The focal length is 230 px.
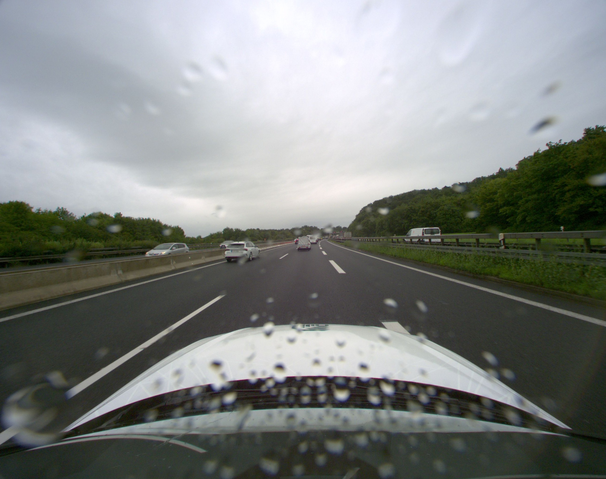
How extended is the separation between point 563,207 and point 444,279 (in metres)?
29.4

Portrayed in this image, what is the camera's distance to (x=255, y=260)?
17.1 metres

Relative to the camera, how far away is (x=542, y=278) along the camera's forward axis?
6285 mm

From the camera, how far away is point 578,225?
26.6 meters

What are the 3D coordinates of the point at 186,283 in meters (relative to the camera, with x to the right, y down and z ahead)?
(-4.40, 1.64, 8.26)

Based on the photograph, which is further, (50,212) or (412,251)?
(50,212)

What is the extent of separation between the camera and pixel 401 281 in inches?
312

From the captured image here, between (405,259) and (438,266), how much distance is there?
13.4 ft

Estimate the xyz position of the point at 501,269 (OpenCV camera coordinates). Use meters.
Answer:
(6.76, 1.08, 7.89)

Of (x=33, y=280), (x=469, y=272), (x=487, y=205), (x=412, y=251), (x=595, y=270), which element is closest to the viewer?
(x=595, y=270)

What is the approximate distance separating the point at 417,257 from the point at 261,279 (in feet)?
31.7

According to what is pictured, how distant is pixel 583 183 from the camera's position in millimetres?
22709

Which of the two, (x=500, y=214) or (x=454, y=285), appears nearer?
(x=454, y=285)

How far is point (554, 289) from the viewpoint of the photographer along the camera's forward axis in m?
5.90

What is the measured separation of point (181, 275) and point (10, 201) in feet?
191

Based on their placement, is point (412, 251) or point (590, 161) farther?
point (590, 161)

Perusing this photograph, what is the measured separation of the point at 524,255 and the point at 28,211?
69.9 metres

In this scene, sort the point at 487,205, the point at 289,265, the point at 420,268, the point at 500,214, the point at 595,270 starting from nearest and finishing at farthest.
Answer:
the point at 595,270 < the point at 420,268 < the point at 289,265 < the point at 500,214 < the point at 487,205

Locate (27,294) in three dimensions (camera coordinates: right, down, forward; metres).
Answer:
(-7.30, 1.44, 5.92)

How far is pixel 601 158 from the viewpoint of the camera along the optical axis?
21987mm

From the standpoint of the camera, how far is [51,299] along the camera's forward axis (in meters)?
6.32

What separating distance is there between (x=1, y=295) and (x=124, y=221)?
77.3 m

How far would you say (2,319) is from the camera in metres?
4.74
